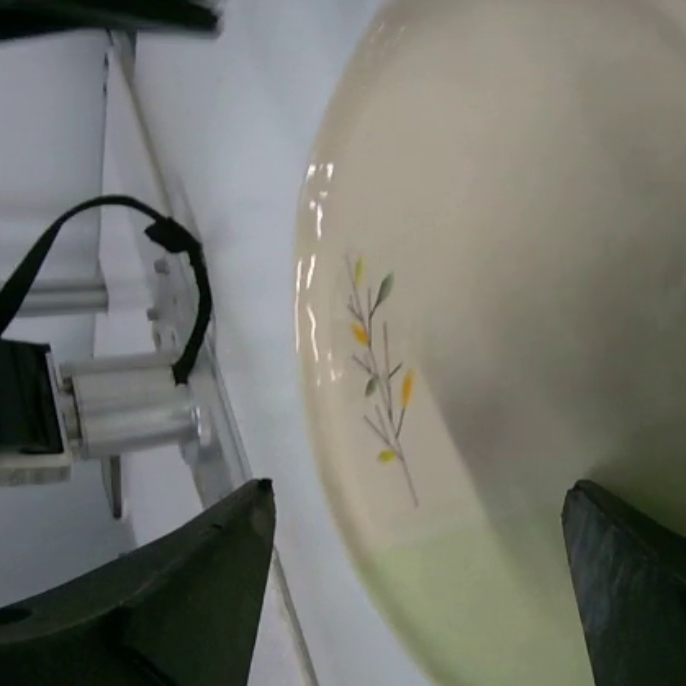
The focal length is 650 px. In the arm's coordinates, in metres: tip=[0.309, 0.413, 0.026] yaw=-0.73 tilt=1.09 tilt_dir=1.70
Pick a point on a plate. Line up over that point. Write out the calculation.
Plate: at (585, 279)
Spot straight below the gripper: (539, 463)
Gap right in the picture: about 0.015 m
Gap up in the picture: about 0.048 m
Picture right, in the arm's axes = (cos(yaw), sin(yaw)) = (cos(-0.73), sin(-0.73)) = (0.745, -0.667)
Picture up, in the arm's axes = (-sin(yaw), cos(yaw)) = (0.667, 0.745)
Move = gap right * picture right + gap up * picture up = 0.015 * (0.745, -0.667) + 0.048 * (0.667, 0.745) = (0.043, 0.026) m
Target = tip + move = (0.309, 0.413) + (0.043, 0.026) = (0.352, 0.439) m
Distance to move = sqrt(0.043^2 + 0.026^2) = 0.050 m
Lined up before moving (within 0.02 m)? 0.050 >= 0.02, so no
